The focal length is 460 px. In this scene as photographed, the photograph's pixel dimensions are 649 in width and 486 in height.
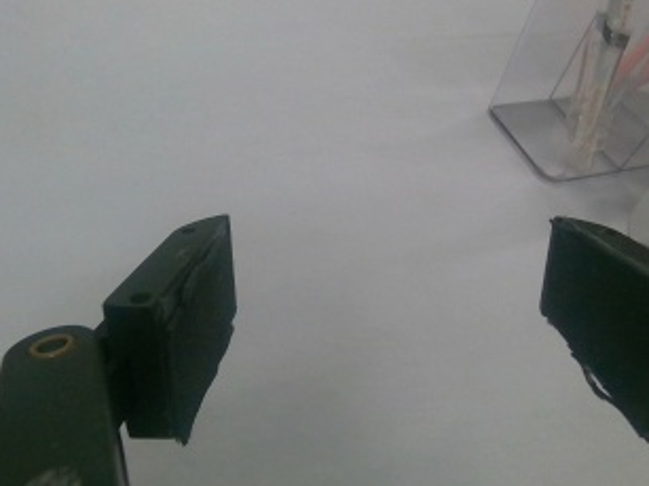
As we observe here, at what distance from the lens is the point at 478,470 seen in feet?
0.42

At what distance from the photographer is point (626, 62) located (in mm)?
181

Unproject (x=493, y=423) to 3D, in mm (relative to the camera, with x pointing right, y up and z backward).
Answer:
(51, -55, -137)

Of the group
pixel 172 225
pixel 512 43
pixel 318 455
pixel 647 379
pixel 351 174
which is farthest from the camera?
pixel 512 43

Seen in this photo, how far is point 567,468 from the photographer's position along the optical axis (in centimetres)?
13.0

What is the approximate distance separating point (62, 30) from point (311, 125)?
0.479 ft

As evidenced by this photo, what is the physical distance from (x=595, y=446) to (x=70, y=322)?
165 millimetres

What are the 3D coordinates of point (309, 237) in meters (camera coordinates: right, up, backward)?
(-0.005, 0.002, -0.174)

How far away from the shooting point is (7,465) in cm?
4.6

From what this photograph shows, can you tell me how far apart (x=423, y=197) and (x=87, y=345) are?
0.503ft

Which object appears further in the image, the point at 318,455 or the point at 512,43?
the point at 512,43

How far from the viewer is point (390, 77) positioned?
0.818 feet

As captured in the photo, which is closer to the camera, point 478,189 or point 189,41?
point 478,189

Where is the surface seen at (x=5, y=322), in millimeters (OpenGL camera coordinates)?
(-97, -24, -143)

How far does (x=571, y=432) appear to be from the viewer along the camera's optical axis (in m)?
0.14

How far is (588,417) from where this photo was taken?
14.0 centimetres

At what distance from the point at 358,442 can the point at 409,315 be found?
4.6 centimetres

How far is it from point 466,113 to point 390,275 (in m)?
0.12

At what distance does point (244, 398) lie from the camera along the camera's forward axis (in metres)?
0.14

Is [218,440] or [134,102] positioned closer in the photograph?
[218,440]

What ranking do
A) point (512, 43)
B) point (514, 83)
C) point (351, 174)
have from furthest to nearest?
point (512, 43) > point (514, 83) > point (351, 174)

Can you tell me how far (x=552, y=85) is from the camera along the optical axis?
0.21 meters

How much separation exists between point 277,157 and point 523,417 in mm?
137
